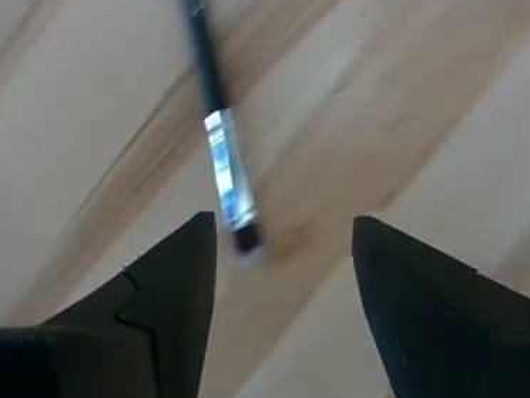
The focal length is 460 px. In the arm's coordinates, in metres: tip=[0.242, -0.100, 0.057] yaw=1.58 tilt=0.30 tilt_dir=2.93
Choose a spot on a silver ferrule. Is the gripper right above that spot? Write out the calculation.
Silver ferrule: at (234, 190)
Going straight down, the gripper lands at: (262, 197)
Offset right in the picture ≈ -0.010 m
Offset up in the picture ≈ 0.003 m
Picture right, in the arm's axes = (cos(yaw), sin(yaw)) = (cos(1.58), sin(1.58)) = (-0.009, 1.000)
Picture up, in the arm's axes = (-sin(yaw), cos(yaw)) = (-1.000, -0.009)
Move = offset right × picture right + offset up × picture up = -0.010 × (-0.009, 1.000) + 0.003 × (-1.000, -0.009) = (-0.003, -0.010) m
Target = tip + move = (0.242, -0.100) + (-0.003, -0.010) = (0.239, -0.110) m
Length of the move = √((-0.003)² + (-0.010)²) = 0.010 m
Lined up (within 0.02 m)? 0.010 < 0.02, so yes
